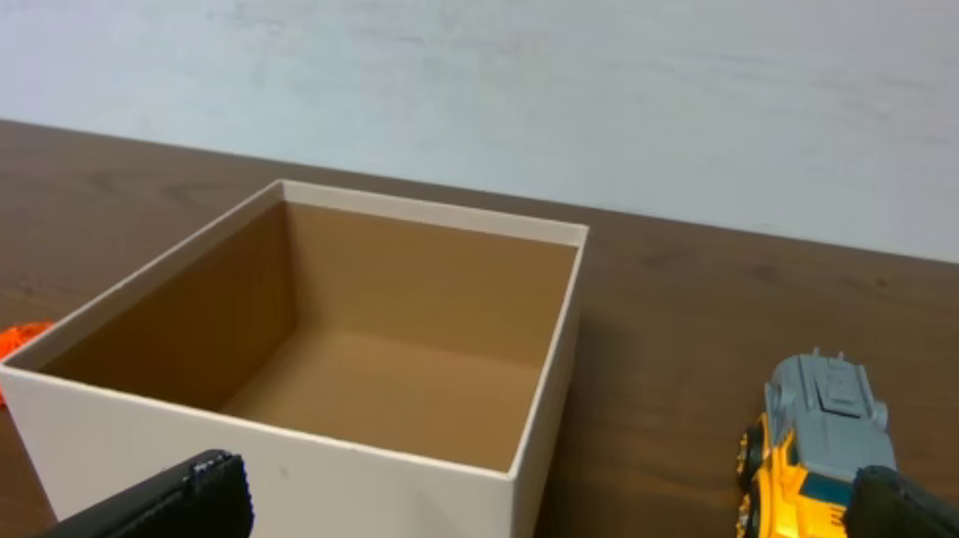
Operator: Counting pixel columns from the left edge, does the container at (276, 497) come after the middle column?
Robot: no
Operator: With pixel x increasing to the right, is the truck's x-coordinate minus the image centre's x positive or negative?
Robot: positive
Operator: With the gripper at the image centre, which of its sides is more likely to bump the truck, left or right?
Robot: right
